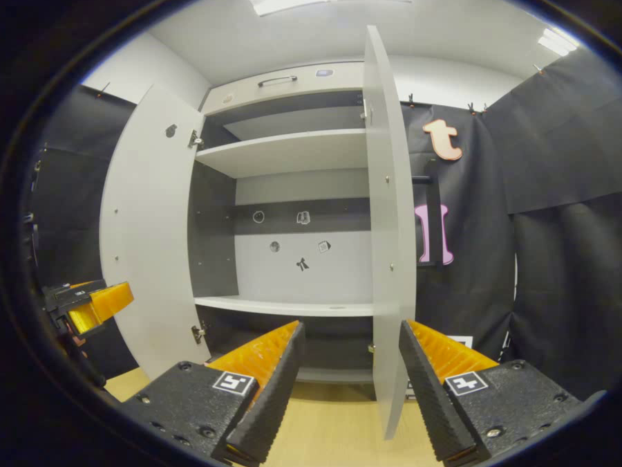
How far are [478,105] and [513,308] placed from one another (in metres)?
1.37

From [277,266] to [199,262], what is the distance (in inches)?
11.14

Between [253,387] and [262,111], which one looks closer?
[253,387]

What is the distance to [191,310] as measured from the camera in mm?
516

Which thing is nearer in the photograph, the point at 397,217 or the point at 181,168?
the point at 397,217

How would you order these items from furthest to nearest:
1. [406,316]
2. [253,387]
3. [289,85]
[289,85], [406,316], [253,387]

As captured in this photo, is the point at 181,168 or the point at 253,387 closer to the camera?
the point at 253,387

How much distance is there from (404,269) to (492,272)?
39.24 inches

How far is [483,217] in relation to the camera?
0.81 m

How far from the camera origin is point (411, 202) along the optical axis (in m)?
0.18

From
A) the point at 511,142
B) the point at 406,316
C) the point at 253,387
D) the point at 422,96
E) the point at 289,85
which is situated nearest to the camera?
the point at 253,387

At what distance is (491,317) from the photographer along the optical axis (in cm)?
76.4

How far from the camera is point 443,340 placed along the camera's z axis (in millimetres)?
99

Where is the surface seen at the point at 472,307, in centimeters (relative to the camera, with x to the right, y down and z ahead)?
(76.0, 41.0, 80.1)

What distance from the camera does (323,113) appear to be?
591 millimetres

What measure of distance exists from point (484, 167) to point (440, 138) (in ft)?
0.94

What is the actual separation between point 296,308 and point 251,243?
0.39 m

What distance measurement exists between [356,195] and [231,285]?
0.57 metres

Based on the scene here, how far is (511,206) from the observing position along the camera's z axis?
74.3 centimetres

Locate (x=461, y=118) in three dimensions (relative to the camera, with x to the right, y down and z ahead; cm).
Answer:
(80.6, -75.9, 87.7)

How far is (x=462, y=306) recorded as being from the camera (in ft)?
2.68

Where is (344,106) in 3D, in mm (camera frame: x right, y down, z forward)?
(79, -418, 538)

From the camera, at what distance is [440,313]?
2.776 feet
